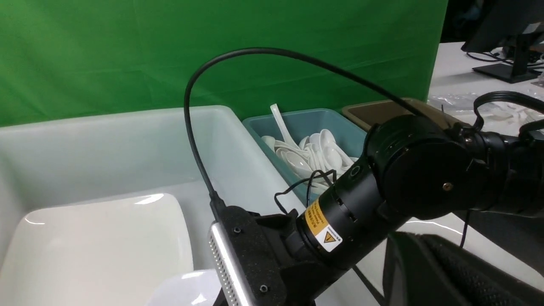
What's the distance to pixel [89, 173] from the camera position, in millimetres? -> Roughly 667 mm.
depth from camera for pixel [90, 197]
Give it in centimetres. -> 68.9 cm or so.
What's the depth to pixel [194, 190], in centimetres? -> The depth is 74.0 cm.
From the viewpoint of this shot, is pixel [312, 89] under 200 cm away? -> yep
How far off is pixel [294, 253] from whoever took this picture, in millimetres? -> That's 301 mm.
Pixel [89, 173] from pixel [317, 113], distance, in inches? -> Close to 19.4 in.
